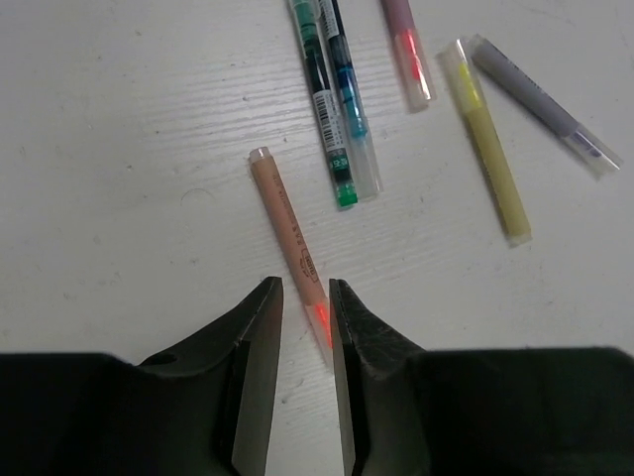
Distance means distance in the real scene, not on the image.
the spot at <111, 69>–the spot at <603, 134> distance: 28.2 centimetres
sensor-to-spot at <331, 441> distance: 20.4 centimetres
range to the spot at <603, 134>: 24.0 centimetres
